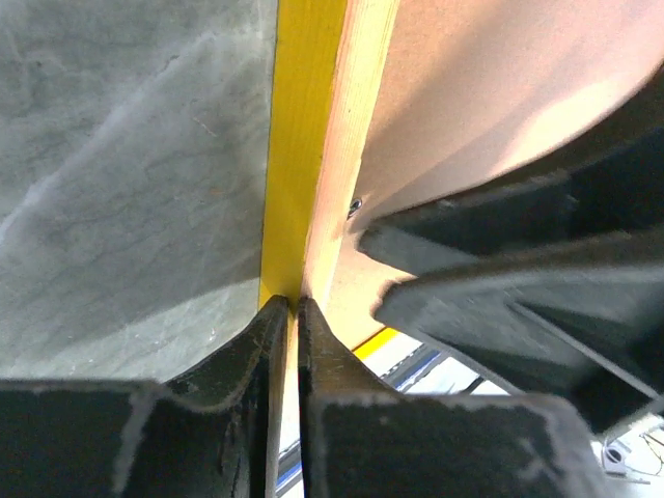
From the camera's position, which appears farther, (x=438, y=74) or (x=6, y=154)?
(x=438, y=74)

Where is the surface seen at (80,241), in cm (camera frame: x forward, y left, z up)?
(9.6, 5.6, 0.2)

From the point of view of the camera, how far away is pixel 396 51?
12.5 centimetres

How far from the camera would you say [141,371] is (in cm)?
14.3

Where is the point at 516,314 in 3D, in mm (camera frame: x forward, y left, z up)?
(126, -51, -18)

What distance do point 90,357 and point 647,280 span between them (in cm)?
14.7

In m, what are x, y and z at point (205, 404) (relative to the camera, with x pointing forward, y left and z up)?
(0.065, 0.019, -0.023)

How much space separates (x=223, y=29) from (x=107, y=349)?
0.092 meters

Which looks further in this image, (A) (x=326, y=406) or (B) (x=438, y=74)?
(B) (x=438, y=74)

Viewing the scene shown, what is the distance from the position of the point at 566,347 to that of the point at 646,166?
0.064 m

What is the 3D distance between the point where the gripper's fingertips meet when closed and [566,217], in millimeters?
97

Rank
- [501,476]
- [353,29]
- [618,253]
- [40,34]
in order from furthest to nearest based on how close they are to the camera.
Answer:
[618,253] > [353,29] > [40,34] > [501,476]

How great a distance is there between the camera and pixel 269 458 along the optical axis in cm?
10.4

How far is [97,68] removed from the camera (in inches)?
3.01

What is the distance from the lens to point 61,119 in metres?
0.078

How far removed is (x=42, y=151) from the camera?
79 millimetres

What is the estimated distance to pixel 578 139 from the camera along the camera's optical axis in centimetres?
15.4

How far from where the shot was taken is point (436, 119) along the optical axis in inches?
6.40

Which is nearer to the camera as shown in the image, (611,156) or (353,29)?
(353,29)

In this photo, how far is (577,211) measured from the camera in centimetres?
15.3

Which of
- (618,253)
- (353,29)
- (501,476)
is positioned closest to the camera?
(501,476)

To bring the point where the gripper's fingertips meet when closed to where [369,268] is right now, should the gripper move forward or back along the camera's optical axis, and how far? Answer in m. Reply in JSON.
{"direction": "forward", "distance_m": 0.051}

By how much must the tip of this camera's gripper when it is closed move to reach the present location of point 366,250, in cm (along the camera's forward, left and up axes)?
(1.4, -2.5, 1.8)

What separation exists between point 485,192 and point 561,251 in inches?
1.41

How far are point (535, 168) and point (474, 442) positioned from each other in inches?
5.44

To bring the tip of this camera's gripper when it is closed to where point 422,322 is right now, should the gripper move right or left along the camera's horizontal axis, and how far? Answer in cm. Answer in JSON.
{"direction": "right", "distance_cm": 3.9}

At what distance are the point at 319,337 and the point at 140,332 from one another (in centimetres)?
6.0
